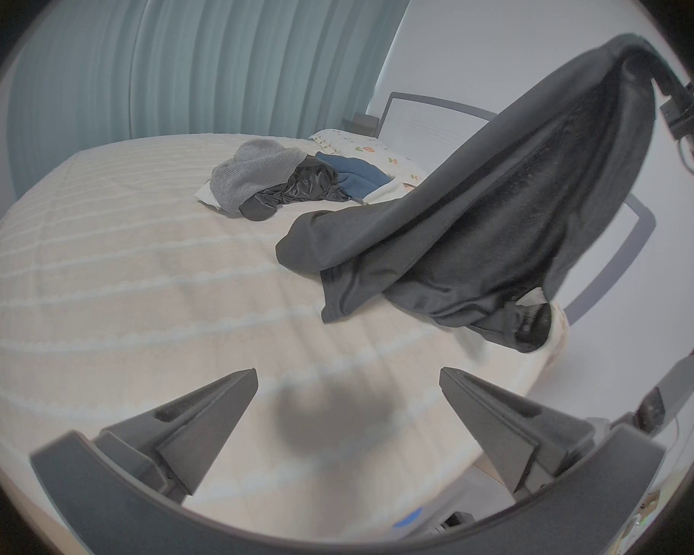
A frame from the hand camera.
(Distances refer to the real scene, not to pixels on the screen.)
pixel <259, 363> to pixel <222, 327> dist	5.9 centimetres
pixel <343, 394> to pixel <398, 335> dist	10.8 centimetres
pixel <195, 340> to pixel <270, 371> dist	8.7 centimetres
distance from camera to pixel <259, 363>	17.9 centimetres
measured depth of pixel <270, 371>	17.6 centimetres
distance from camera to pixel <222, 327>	19.1 centimetres
